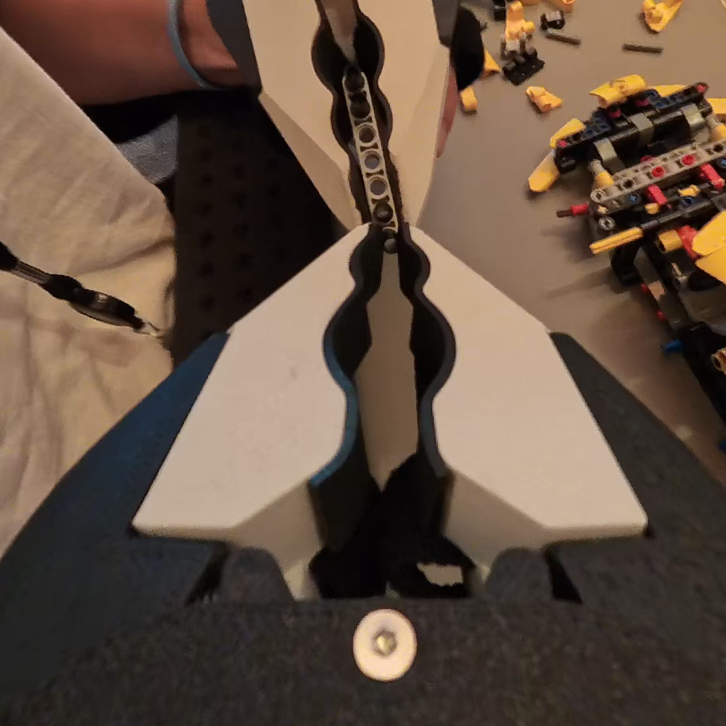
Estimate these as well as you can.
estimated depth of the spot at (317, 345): 9.4 cm
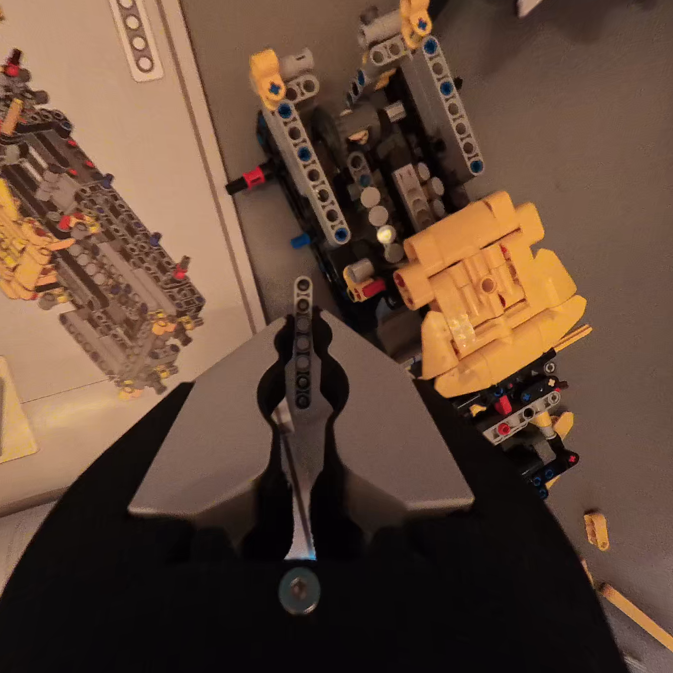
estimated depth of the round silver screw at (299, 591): 5.0 cm
